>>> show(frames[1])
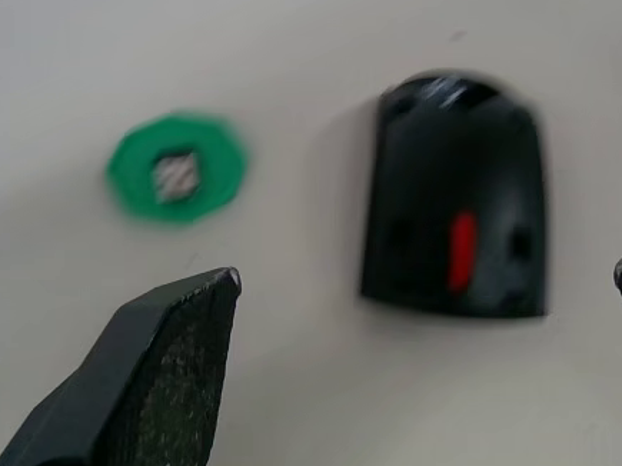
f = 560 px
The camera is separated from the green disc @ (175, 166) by 19.6 centimetres.
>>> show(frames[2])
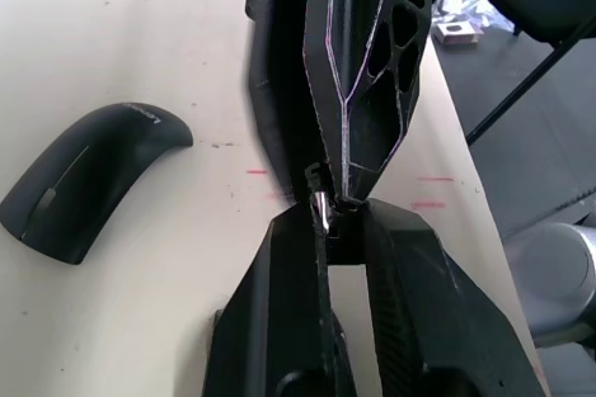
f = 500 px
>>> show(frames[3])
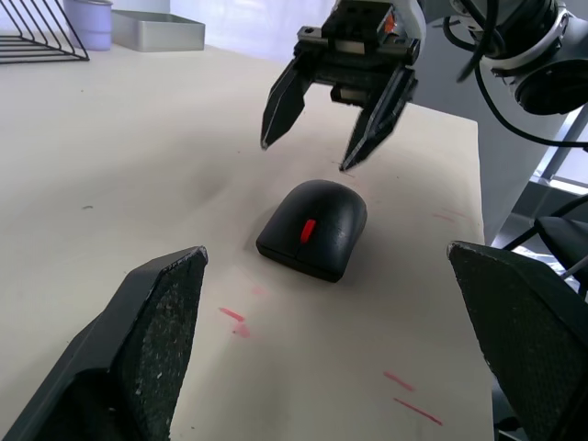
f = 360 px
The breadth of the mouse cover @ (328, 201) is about 5.9 centimetres.
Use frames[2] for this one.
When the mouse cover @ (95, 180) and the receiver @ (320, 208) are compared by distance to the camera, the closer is the receiver.
